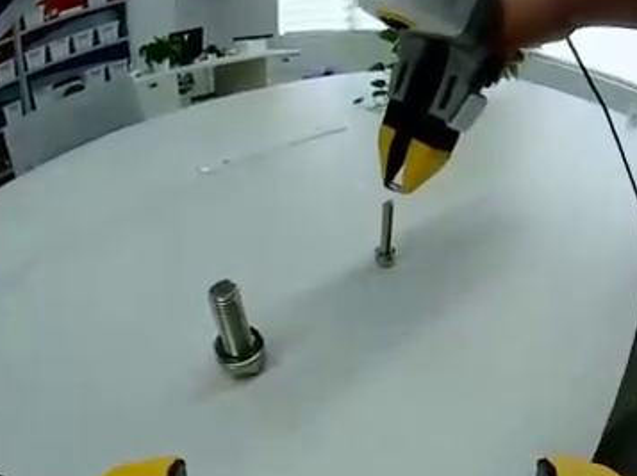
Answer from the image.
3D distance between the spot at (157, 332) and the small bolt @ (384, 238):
216 mm
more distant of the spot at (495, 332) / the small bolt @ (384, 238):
the small bolt @ (384, 238)
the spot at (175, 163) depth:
633 mm
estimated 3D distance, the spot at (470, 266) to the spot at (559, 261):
113 mm
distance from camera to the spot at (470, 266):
340 mm
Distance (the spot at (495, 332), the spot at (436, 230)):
154 mm
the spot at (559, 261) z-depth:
345 mm
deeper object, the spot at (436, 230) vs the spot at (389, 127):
the spot at (436, 230)
